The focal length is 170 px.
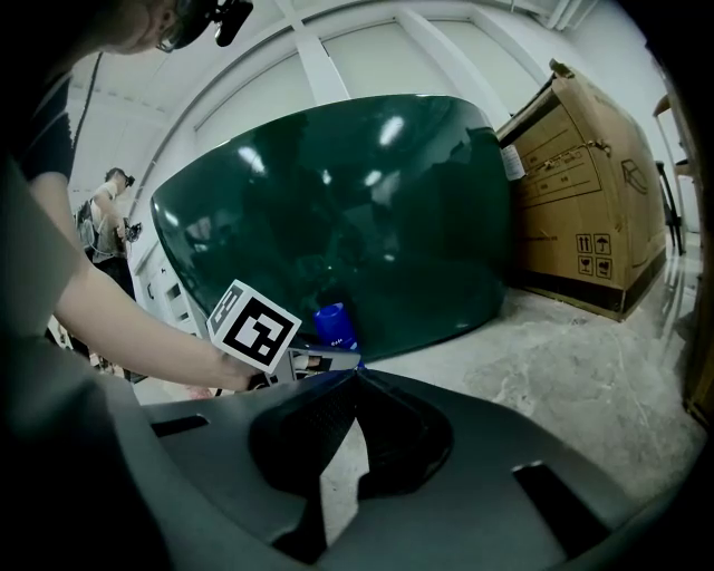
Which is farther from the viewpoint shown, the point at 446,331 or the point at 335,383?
the point at 446,331

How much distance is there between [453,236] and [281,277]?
33.6cm

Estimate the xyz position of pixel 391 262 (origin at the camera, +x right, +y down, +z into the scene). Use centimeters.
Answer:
(6.0, -4.2, 29.7)

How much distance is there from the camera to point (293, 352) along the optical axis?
0.180 m

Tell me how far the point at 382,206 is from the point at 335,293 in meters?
0.178

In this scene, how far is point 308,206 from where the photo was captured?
268 millimetres

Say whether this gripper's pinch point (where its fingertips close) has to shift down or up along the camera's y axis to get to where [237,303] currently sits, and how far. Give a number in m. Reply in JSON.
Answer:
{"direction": "up", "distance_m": 0.036}

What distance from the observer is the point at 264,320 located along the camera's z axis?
152mm

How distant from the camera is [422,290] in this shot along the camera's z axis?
31.4cm

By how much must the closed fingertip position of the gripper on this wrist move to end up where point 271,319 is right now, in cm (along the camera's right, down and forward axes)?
(-7.9, -1.9, 5.0)

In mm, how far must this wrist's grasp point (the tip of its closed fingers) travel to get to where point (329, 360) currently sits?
121

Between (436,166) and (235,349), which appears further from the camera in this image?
(436,166)

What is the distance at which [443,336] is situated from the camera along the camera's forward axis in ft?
1.140

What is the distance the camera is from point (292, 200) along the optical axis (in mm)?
263

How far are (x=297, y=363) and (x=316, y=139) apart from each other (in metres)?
0.346

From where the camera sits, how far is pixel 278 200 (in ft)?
0.860

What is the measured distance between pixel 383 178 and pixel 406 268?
0.161 m

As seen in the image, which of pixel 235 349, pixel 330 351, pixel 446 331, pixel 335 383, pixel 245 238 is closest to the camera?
pixel 335 383

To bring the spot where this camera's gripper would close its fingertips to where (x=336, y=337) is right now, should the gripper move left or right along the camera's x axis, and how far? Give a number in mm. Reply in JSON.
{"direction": "left", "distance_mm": 25}

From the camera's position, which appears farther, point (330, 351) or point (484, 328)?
point (484, 328)

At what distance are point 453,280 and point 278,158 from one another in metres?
0.398

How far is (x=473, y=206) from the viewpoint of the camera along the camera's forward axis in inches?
10.50

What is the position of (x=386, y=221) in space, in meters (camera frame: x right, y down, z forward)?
(0.049, -0.110, 0.274)

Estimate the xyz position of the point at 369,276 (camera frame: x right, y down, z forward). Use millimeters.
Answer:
(22, -18, 307)

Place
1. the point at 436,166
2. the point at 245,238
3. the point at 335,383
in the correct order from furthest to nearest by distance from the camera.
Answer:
the point at 245,238 > the point at 436,166 > the point at 335,383

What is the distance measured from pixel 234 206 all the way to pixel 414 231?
0.340 metres

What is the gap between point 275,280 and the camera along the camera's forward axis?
312 mm
